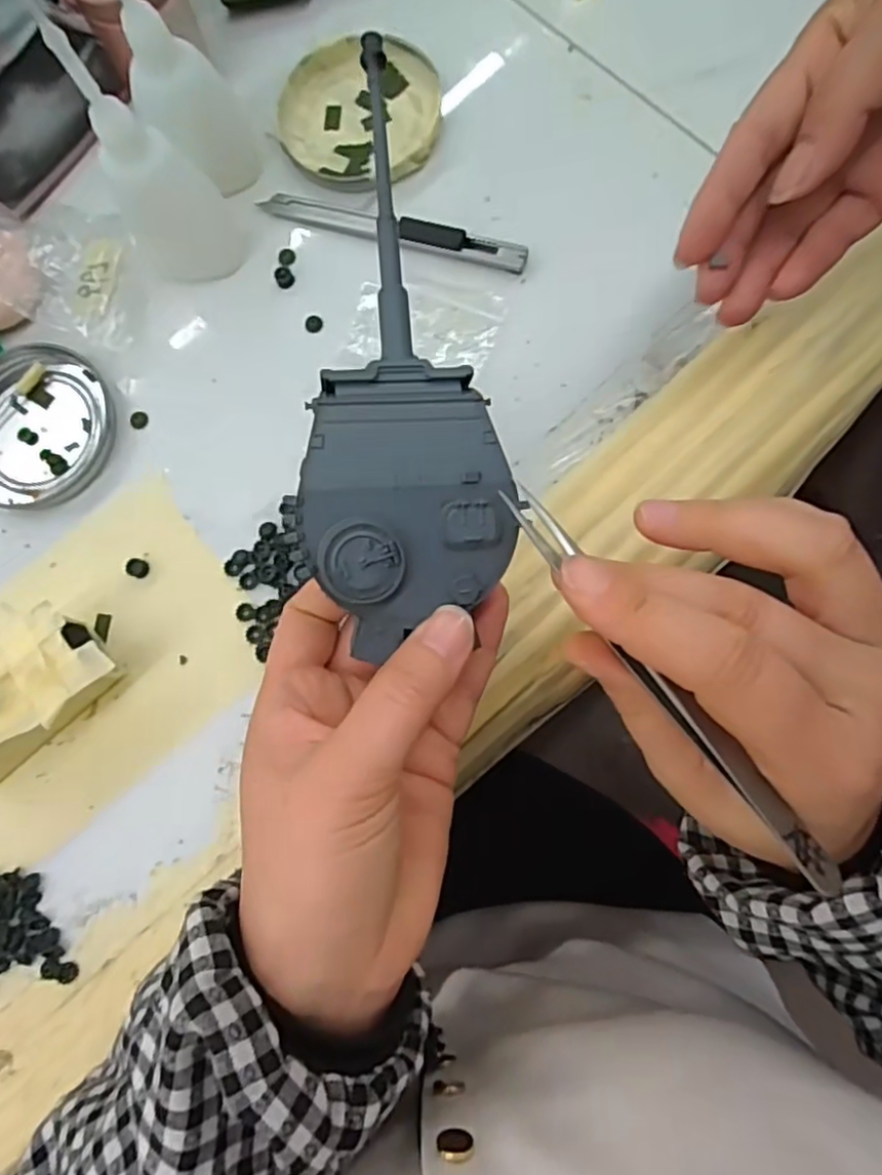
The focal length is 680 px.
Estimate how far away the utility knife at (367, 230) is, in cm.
31.4
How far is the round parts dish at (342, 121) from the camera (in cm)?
32.9
